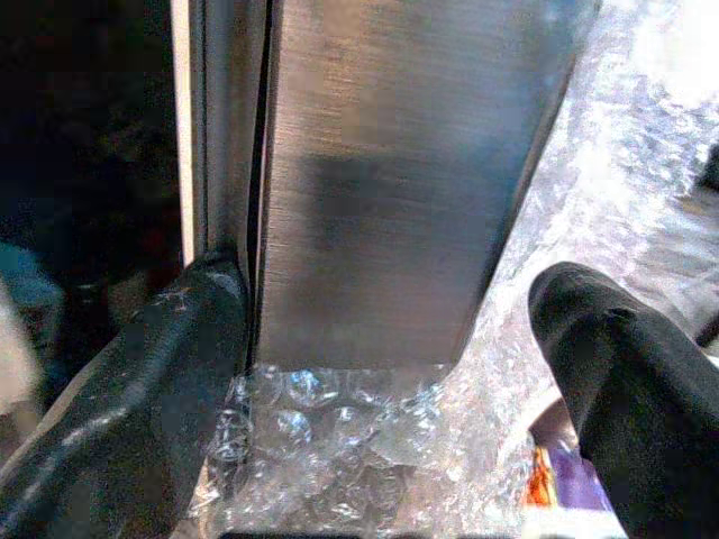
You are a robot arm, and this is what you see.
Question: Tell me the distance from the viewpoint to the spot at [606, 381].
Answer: 74 mm

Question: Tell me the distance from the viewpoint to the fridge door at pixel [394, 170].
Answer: 83 mm

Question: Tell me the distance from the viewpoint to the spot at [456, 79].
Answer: 78 mm

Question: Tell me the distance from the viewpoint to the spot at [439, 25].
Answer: 75 mm

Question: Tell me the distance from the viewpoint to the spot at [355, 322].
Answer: 100 mm

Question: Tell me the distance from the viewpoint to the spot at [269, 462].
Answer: 114 mm

